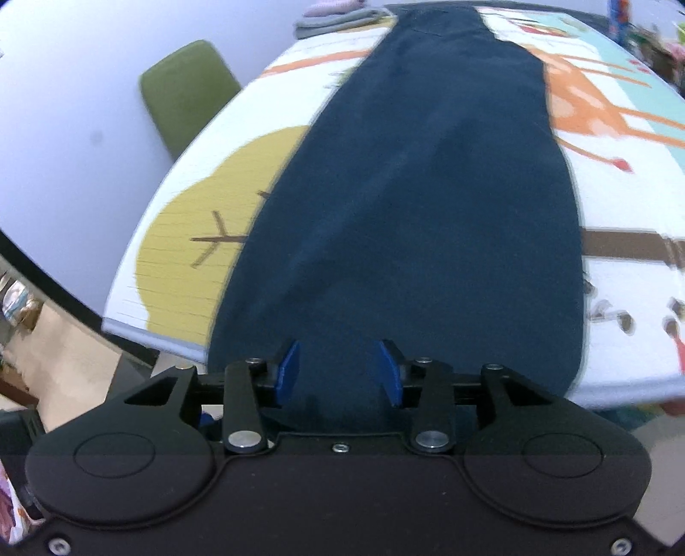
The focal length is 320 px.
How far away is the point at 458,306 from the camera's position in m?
0.191

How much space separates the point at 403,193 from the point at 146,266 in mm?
294

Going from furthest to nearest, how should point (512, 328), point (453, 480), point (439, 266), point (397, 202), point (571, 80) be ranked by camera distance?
1. point (571, 80)
2. point (397, 202)
3. point (439, 266)
4. point (512, 328)
5. point (453, 480)

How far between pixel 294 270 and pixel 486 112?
253mm

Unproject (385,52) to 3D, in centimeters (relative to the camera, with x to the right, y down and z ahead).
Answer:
(7.8, -36.6, 43.2)

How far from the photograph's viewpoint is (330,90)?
0.434m

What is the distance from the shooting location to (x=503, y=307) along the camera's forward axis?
0.180 meters

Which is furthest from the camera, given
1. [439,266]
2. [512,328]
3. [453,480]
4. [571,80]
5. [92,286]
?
[92,286]

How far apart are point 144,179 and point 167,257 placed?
1110 millimetres

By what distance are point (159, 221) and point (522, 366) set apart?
41.8 cm

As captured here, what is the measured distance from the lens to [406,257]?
220 mm

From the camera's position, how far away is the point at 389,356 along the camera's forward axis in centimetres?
11.0

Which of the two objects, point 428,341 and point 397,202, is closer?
point 428,341

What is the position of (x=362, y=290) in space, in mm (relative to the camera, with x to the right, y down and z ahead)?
(17, 9, 217)

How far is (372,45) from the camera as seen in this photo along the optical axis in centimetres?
53.2

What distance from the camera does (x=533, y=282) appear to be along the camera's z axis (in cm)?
18.0

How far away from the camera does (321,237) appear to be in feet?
0.805

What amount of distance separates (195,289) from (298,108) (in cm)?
29.9

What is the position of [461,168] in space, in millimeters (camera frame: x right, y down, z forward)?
(104, -91, 248)

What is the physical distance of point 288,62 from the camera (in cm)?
60.6

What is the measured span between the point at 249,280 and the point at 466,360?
0.548 feet

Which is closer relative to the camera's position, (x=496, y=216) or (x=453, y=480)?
(x=453, y=480)

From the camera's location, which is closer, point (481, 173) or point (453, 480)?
point (453, 480)
